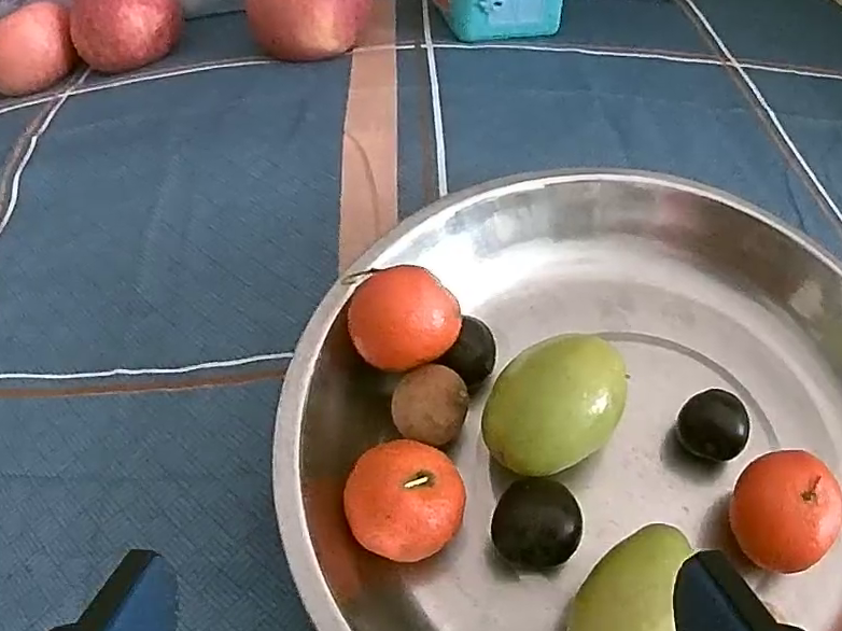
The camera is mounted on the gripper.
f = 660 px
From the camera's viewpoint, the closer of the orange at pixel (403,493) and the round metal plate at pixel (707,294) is the orange.
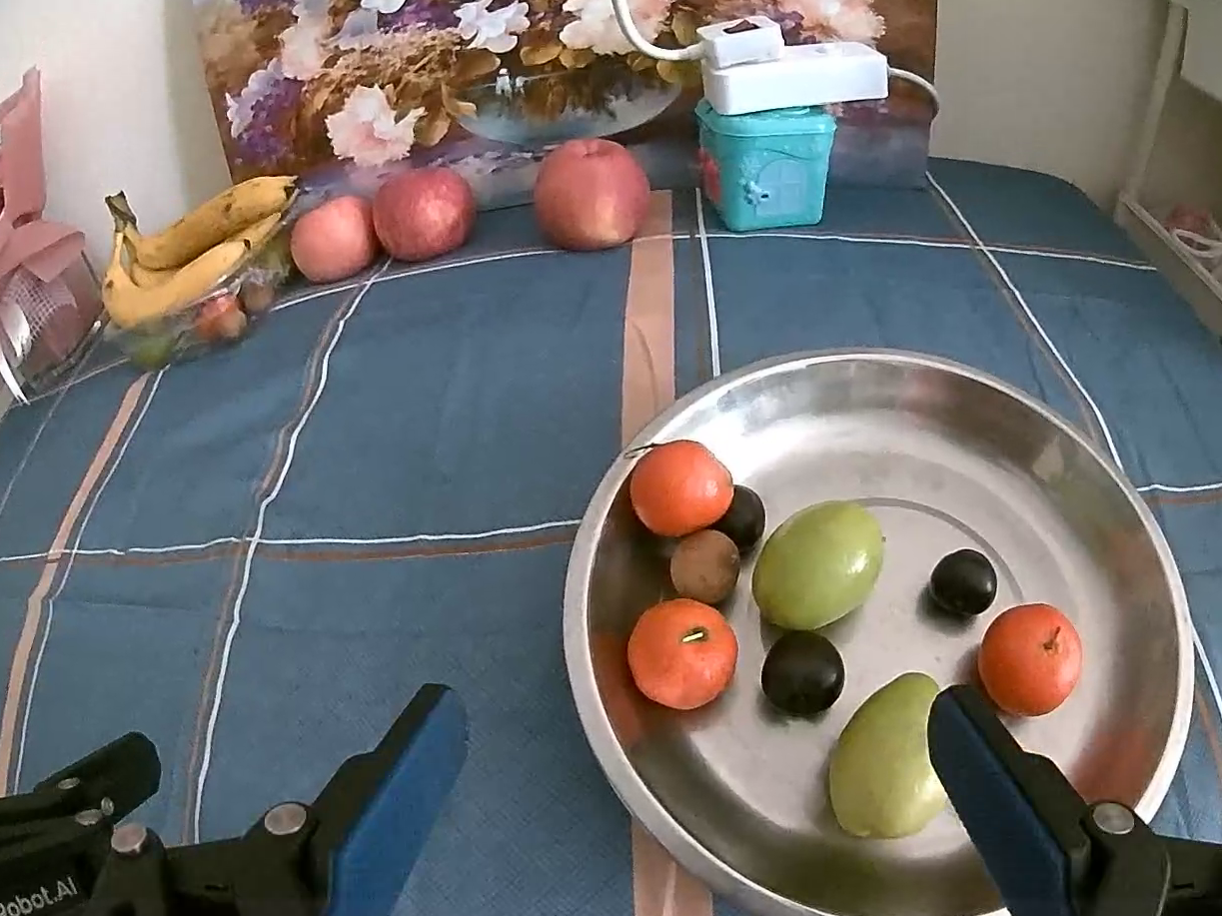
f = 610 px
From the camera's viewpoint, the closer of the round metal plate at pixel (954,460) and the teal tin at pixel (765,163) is the round metal plate.
